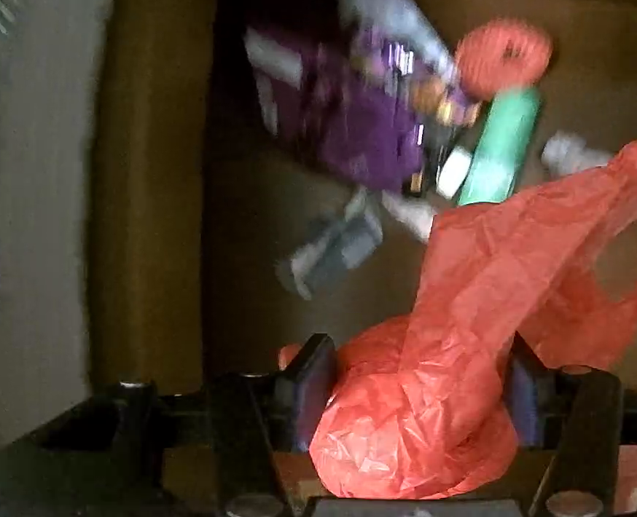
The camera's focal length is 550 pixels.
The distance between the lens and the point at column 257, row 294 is 0.520 m.
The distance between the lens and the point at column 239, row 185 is 0.510 m.
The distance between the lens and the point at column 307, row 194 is 0.506 m.
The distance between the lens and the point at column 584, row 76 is 0.478 m.
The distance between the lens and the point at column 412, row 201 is 0.484 m.
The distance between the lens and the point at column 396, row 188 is 0.469 m.
